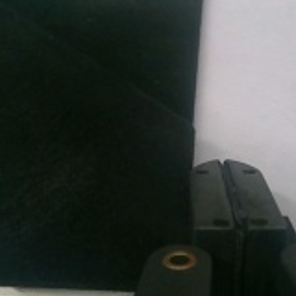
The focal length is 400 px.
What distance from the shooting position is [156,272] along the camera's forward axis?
6.4cm

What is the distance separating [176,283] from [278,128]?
0.083m

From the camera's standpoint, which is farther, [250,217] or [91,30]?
[91,30]

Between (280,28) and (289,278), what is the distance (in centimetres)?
12.1

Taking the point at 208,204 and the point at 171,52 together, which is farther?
the point at 171,52

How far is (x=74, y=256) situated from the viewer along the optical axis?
0.087m

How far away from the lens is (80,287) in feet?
0.275

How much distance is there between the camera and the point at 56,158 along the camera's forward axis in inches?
4.01

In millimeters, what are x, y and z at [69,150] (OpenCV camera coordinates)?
(-19, 1, 103)

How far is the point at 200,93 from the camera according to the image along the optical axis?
0.141 m

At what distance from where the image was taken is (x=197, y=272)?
2.49 inches

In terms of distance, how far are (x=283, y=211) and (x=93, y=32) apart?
0.095 meters

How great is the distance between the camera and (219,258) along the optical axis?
2.83 inches

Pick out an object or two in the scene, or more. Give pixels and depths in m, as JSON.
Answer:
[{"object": "black sheet", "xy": [45, 148], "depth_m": 0.104}]

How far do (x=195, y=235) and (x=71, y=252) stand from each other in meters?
0.030

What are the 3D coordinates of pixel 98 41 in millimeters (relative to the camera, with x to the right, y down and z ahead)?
(-17, -38, 149)

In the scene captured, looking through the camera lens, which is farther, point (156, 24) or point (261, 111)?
point (156, 24)

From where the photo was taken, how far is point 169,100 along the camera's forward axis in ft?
0.422
